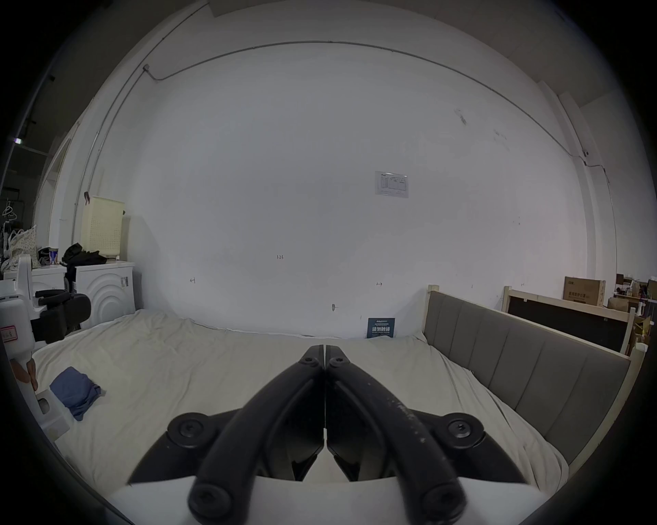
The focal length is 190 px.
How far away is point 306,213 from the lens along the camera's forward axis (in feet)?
3.77

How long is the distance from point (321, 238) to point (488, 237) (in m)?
1.29

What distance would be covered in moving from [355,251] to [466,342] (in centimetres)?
78.4

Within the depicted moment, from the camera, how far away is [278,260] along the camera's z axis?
3.772ft

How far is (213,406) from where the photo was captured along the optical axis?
412mm

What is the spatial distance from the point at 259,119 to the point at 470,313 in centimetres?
174.3

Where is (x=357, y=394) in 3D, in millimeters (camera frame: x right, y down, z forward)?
(11, 50, 62)

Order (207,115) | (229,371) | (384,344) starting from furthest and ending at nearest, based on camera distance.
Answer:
(207,115) → (384,344) → (229,371)

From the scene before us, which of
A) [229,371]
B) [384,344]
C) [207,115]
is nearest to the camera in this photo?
[229,371]

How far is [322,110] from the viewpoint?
112.1cm

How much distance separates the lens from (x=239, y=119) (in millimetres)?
1106

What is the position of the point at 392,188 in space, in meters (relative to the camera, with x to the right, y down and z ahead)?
(0.412, -0.479, 1.155)

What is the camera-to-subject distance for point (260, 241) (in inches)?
45.10

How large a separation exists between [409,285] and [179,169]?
6.247 ft

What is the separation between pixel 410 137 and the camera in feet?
3.75

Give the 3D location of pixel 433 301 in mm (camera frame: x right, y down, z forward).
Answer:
(614, 227, 1020)

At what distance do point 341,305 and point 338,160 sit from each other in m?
0.93

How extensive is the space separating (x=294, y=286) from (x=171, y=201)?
117.5 cm

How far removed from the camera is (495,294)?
3.885 feet

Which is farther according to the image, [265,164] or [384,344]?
[265,164]

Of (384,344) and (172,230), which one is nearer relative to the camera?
(384,344)

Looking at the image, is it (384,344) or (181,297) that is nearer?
(384,344)

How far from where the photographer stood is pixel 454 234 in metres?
1.17
